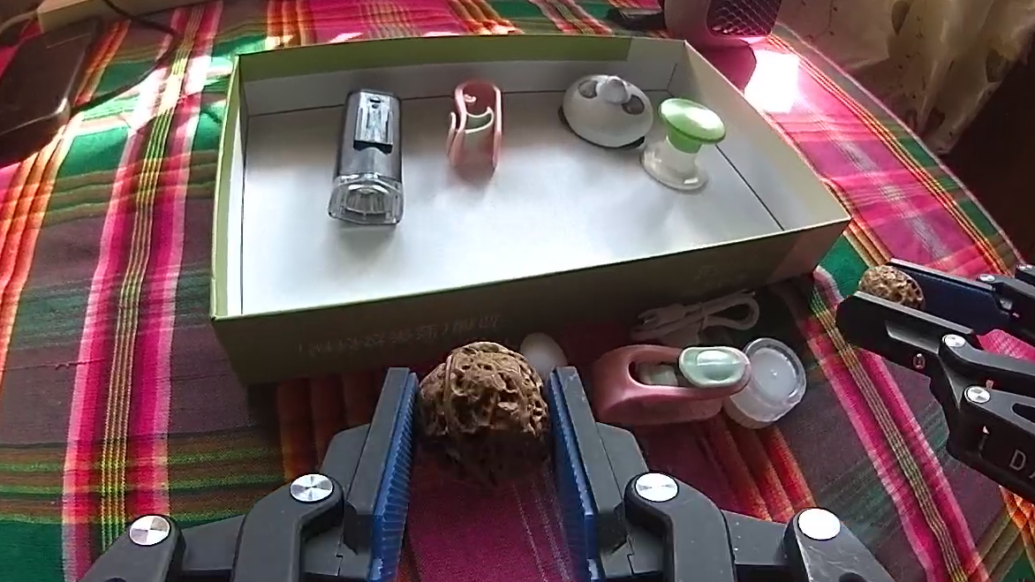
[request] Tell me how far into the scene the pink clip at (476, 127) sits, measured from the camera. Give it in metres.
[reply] 0.236
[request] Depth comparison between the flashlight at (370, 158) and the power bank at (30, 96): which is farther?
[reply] power bank
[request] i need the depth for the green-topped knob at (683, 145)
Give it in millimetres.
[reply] 234
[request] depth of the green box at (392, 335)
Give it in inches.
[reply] 5.9
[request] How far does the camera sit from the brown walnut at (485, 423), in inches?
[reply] 4.1
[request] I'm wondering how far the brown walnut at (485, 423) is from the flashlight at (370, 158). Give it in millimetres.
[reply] 121
